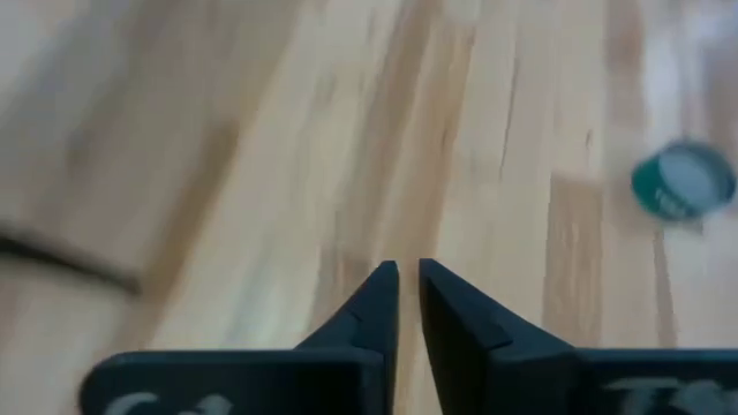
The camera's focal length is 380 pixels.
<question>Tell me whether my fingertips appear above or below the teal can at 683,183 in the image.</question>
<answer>The fingertips appear below the teal can at 683,183 in the image.</answer>
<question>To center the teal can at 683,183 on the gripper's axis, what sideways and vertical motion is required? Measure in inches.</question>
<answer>Move 9.6 inches right and 1.0 inches down.</answer>
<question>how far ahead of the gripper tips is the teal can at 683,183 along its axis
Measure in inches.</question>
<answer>About 7.7 inches, forward only.</answer>
